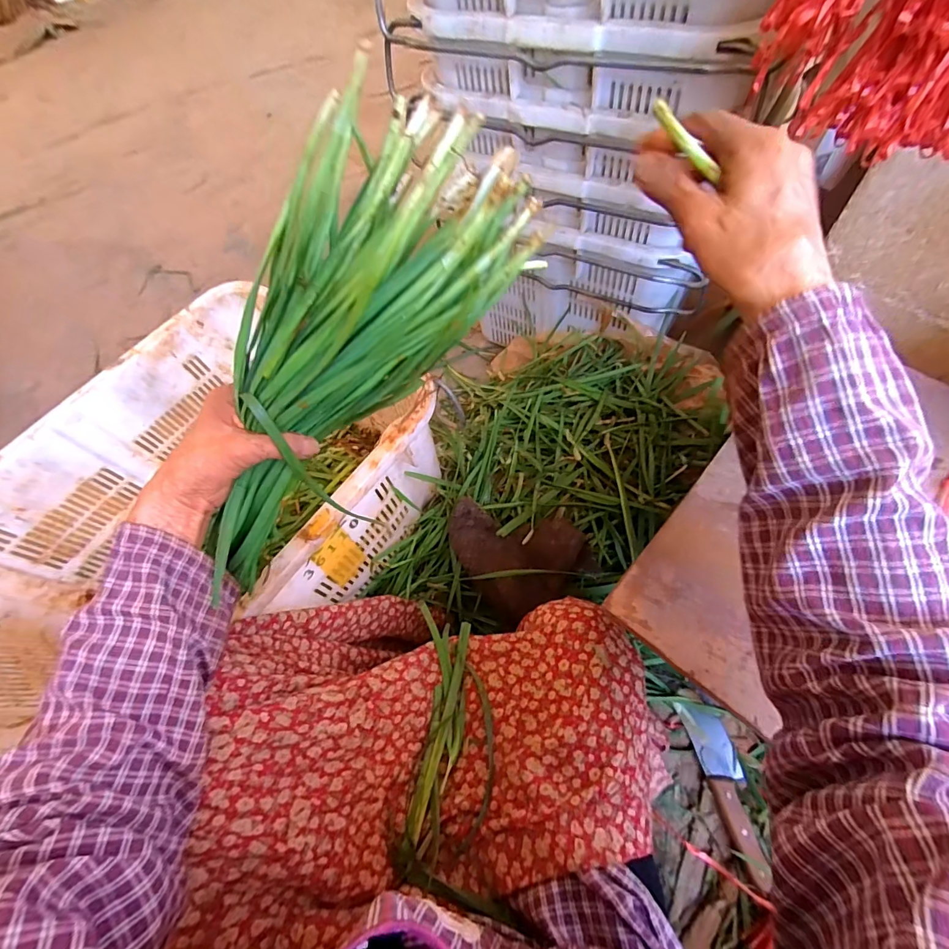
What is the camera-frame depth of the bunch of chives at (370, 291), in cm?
30.8
